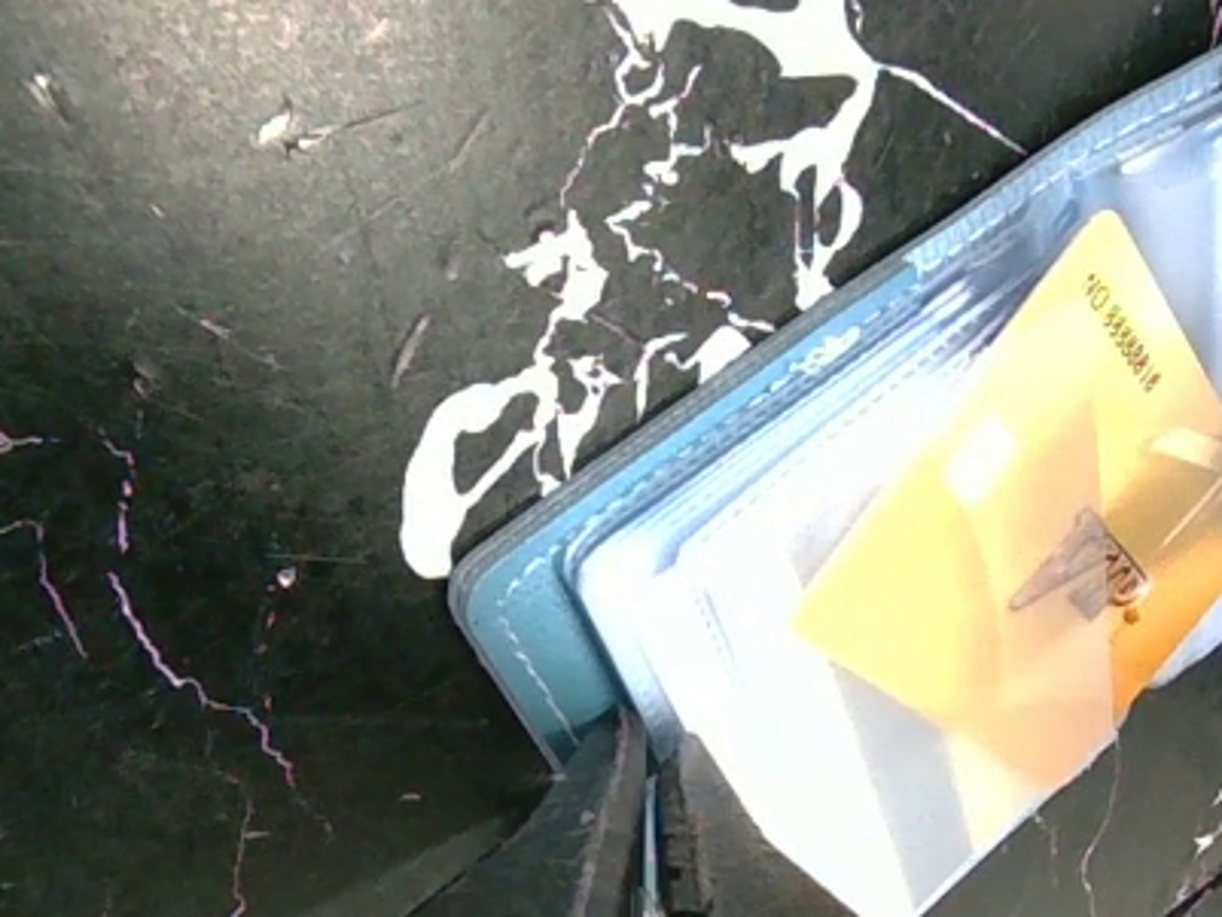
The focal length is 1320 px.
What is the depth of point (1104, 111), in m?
0.14
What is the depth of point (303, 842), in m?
0.13
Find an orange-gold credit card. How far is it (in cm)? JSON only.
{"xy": [1077, 516], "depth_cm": 16.3}
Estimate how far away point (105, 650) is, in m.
0.11
